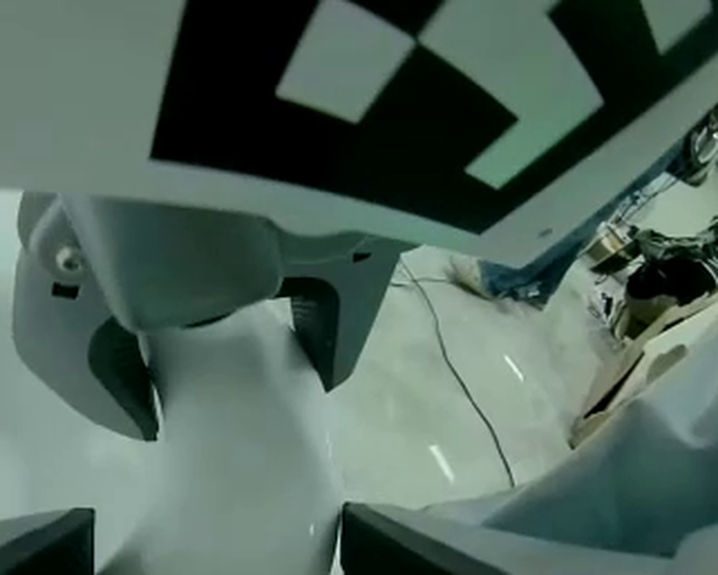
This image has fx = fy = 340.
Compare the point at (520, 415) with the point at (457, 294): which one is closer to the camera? The point at (520, 415) is in front.
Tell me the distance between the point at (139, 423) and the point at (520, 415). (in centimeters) Approximately 110.5 cm.
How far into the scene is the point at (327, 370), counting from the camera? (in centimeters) 14.3 cm from the camera.
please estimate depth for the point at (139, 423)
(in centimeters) 10.5 cm or so.
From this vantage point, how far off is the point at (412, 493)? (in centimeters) Maybe 62.7 cm.
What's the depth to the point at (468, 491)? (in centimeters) Close to 68.9 cm.
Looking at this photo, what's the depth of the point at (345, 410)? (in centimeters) Around 70.0 cm.
